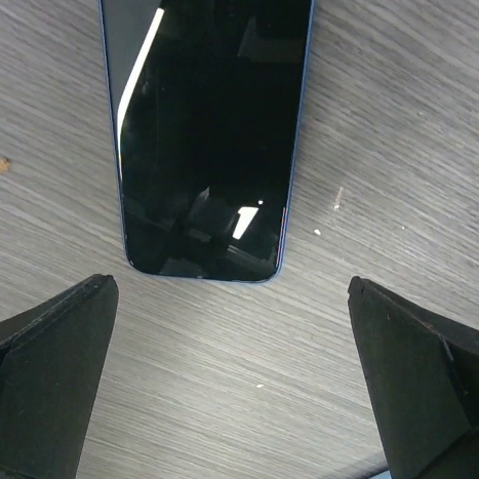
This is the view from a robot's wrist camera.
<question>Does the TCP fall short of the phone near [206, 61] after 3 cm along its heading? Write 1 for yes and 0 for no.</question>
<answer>1</answer>
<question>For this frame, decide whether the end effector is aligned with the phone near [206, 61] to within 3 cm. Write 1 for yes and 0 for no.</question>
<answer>0</answer>
